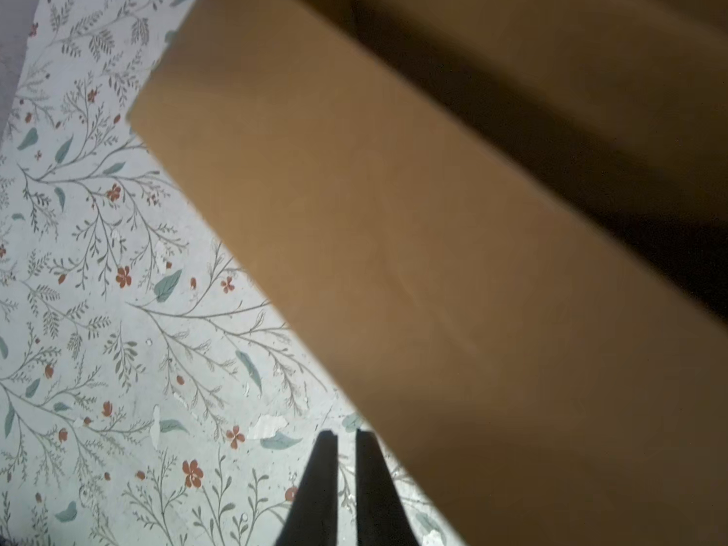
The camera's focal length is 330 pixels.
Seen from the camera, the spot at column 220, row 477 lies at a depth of 23.6cm.
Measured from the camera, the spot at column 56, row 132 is 31.8cm away.
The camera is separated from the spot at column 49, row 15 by 33.9cm.
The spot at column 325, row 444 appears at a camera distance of 8.3cm.
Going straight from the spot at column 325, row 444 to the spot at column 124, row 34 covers 40.8cm.
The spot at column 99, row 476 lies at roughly 26.5cm from the camera.
